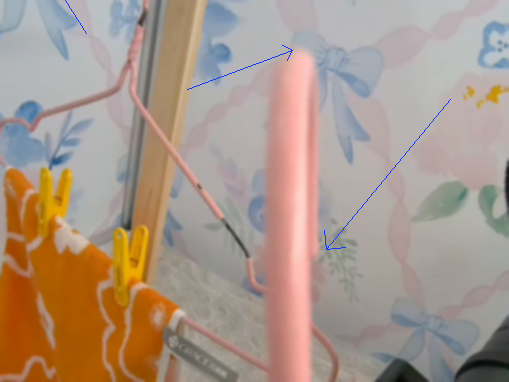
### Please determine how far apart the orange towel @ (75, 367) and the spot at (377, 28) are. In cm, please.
56.6

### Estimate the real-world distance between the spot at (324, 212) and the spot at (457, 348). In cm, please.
30.6

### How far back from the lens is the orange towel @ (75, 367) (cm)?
42.3

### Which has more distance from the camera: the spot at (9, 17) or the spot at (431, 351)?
spot at (431, 351)

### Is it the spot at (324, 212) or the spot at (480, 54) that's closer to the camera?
spot at (480, 54)

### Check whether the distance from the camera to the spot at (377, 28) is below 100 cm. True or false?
True.

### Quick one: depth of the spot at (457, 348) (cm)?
77.1

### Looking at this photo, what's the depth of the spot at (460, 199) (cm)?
72.3

